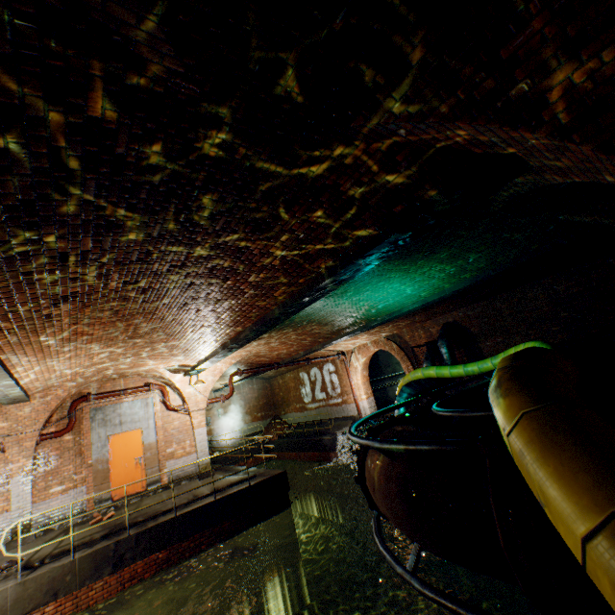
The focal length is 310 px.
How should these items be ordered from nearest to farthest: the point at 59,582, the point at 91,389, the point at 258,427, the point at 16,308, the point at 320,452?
the point at 16,308 < the point at 59,582 < the point at 91,389 < the point at 320,452 < the point at 258,427

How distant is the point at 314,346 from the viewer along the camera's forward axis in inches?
531

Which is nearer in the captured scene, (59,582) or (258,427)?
(59,582)

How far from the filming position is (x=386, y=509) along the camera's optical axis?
2920mm

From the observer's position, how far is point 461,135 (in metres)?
2.76

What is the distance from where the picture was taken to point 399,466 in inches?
109

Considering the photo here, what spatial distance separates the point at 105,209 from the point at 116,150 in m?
0.80

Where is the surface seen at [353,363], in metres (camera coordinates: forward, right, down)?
(18.28, 2.71, 3.34)

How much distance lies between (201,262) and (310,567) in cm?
1622

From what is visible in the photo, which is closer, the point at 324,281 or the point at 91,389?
the point at 324,281

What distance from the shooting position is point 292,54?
2111mm

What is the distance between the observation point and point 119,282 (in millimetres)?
4527

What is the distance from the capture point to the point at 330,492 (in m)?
17.0

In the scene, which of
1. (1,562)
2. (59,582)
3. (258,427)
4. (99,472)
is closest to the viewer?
(59,582)

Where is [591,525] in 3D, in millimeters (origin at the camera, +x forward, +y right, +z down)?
(1034, 955, 732)

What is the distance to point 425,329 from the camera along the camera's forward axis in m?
14.6

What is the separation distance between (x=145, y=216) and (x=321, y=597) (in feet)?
48.3

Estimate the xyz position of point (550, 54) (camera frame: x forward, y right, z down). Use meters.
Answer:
(2.07, 1.64, -1.71)

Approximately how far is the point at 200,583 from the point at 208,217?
1100 cm

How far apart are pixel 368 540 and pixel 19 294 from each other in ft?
54.3

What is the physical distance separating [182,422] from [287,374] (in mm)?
12162

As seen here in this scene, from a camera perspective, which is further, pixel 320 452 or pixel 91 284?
pixel 320 452

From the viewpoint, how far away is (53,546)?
344 inches
